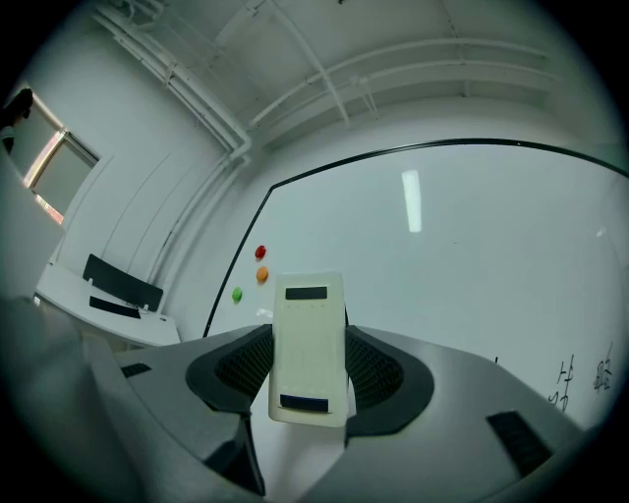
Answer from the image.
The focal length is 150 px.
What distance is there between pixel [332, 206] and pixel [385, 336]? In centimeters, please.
Roughly 23.0 centimeters.
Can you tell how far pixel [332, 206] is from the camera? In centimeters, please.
Roughly 26.1 centimeters.
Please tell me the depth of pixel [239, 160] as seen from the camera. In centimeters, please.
Roughly 161.6 centimeters.
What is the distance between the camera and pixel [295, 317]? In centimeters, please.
Roughly 9.7 centimeters.
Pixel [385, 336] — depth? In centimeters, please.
Roughly 7.0 centimeters.
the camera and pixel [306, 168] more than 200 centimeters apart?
No.
